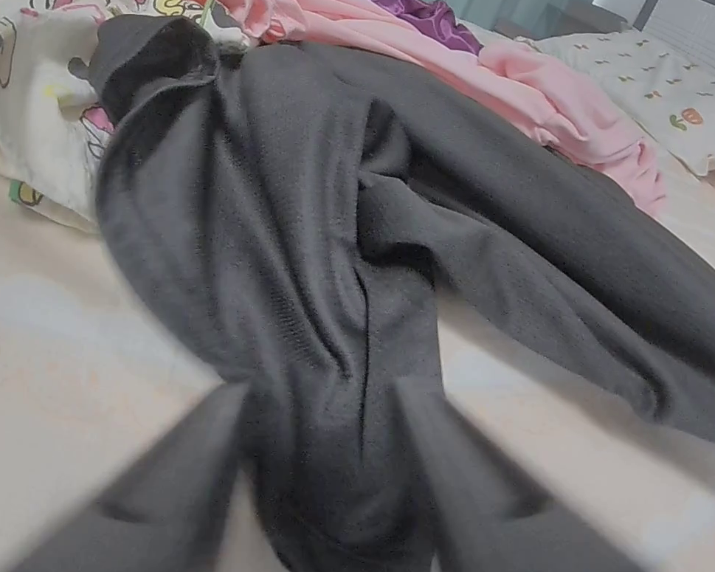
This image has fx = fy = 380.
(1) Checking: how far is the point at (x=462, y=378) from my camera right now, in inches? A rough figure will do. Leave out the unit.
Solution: 5
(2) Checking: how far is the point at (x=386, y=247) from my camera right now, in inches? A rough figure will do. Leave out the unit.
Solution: 5
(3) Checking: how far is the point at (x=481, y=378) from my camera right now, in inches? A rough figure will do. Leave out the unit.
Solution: 5
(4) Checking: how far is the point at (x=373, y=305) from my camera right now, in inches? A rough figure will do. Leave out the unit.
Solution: 5
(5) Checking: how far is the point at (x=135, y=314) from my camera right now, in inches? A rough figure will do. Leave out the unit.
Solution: 4
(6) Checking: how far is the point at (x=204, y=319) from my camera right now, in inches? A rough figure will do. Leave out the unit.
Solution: 4
